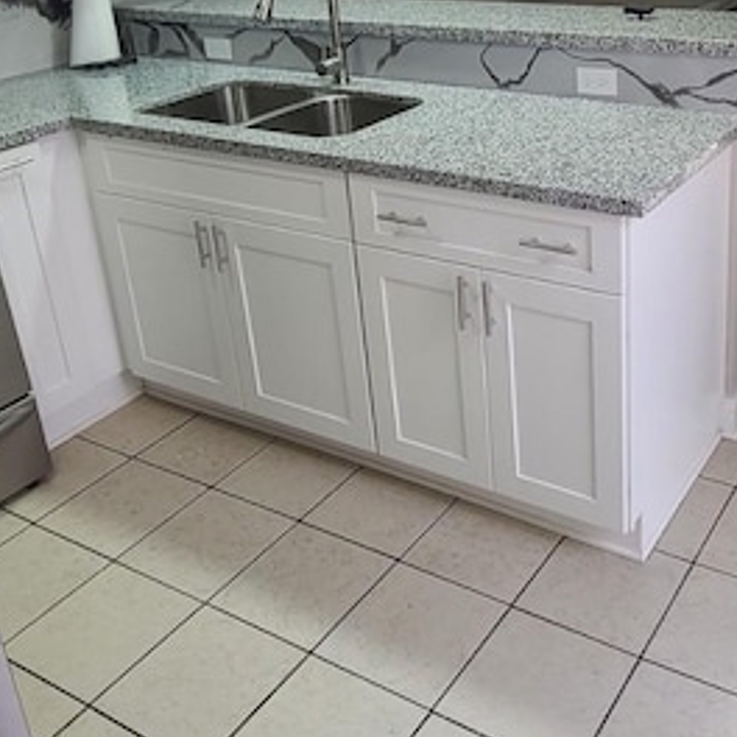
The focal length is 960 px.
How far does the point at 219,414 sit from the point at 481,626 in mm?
1112

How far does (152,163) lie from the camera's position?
254 centimetres

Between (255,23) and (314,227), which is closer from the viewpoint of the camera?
(314,227)

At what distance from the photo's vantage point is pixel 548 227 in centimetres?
185

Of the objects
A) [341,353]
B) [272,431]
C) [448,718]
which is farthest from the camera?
[272,431]

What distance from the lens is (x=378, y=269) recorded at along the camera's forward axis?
86.3 inches

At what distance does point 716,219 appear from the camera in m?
2.15

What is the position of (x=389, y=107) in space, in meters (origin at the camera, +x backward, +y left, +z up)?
(-2.61, -0.06, 0.72)

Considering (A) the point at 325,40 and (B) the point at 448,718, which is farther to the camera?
(A) the point at 325,40

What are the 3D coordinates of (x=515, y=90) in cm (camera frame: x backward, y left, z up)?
(-245, -39, 74)

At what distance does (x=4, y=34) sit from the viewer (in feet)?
9.91

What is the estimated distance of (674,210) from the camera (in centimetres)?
192

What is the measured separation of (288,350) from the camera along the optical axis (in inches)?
99.1

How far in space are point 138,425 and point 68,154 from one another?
2.62ft

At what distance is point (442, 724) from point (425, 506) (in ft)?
2.06

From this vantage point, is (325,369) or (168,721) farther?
(325,369)

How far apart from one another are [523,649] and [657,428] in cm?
53

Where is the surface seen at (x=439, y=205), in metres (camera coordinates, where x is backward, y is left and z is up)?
(-2.00, -0.15, 0.35)

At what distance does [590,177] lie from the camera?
182 centimetres

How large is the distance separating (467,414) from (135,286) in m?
1.10

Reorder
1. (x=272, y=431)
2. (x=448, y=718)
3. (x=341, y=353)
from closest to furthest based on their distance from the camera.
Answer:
(x=448, y=718) < (x=341, y=353) < (x=272, y=431)

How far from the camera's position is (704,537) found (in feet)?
7.35

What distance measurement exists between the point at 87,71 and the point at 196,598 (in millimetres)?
1686
